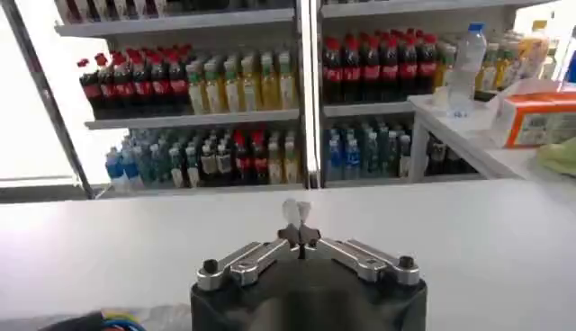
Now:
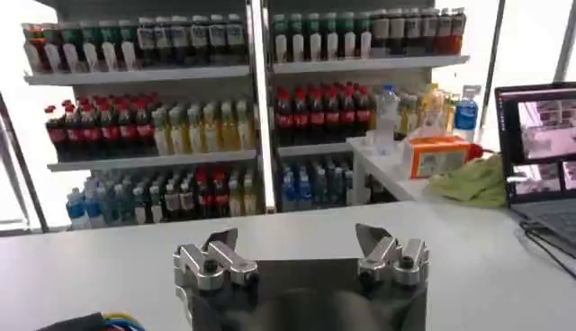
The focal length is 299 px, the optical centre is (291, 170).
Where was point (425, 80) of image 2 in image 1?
[506, 25]
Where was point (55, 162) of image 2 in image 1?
[92, 119]
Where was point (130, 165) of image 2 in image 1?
[165, 125]
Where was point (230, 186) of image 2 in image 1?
[270, 149]
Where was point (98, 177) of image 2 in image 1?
[135, 136]
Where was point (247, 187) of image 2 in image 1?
[288, 150]
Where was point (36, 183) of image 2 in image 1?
[81, 140]
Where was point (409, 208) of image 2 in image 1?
[509, 188]
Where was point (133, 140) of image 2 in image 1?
[167, 97]
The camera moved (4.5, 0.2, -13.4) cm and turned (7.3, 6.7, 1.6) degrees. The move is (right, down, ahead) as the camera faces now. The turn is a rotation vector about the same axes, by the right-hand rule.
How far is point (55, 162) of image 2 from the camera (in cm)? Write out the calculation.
Match in image 1: (92, 119)
Lens distortion: small
With the camera's turn undone = (92, 119) rotated by (-7.3, -6.7, -1.6) degrees = (39, 161)
Disparity in x = 39 − 55 = -16 px
Pixels from centre = 39 − 291 = -252 px
Depth = (focal length × move right − pixels from centre × move ahead) / disparity = (299 × 4.5 − (-252) × (-13.4)) / (-16) = (1345.5 − 3376.8) / (-16) = -2031.3 / (-16) = 127.0 cm
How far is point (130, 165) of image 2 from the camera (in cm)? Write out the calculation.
Match in image 1: (165, 125)
Lens distortion: small
With the camera's turn undone = (165, 125) rotated by (-7.3, -6.7, -1.6) degrees = (122, 166)
Disparity in x = 122 − 130 = -8 px, too small to triangulate
Depth by eye ≈ 128.6 cm
